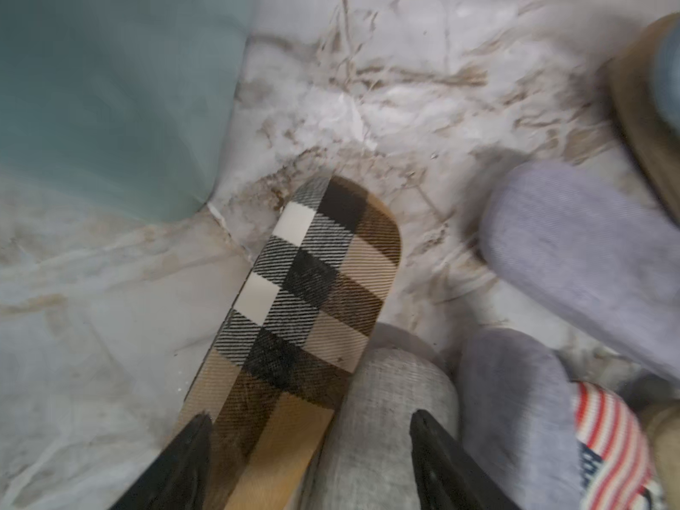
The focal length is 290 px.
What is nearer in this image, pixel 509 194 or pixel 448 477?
pixel 448 477

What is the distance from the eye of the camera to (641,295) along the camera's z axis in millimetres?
148

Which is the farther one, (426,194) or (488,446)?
(426,194)

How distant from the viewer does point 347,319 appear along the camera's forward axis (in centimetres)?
12.4

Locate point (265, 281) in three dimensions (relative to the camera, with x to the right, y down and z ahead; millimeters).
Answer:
(-31, 10, 115)

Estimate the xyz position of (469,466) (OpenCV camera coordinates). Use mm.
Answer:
(31, 48, 72)

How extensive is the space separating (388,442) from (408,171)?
12.8 cm

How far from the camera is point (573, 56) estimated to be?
196mm

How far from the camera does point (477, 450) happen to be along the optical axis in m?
0.123

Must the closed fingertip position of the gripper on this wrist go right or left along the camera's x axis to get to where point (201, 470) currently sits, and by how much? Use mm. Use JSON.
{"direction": "left", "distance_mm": 31}

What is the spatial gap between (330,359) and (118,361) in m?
0.105

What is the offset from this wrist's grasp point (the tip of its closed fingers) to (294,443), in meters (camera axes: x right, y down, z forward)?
(-0.008, 0.019, 0.021)

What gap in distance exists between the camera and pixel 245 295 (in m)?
0.114

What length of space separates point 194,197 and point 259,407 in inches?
3.95

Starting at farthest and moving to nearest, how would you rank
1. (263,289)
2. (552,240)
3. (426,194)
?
1. (426,194)
2. (552,240)
3. (263,289)

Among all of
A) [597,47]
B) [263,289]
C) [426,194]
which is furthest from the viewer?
[597,47]

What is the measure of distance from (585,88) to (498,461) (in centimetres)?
20.7

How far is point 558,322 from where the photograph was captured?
179 mm

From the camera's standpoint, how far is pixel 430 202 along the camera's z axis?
0.553 feet

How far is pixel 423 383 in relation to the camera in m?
0.137

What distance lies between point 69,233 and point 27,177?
1.29 inches

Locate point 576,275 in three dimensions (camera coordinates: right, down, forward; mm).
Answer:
(108, 9, 145)

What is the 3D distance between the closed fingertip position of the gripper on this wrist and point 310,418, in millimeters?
25

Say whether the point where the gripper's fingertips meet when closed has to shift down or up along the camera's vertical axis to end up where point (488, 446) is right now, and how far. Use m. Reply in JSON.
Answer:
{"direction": "down", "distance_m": 0.018}

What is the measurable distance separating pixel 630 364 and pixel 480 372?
0.391 ft

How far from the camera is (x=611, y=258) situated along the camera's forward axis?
0.146 metres

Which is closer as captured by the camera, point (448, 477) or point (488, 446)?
point (448, 477)
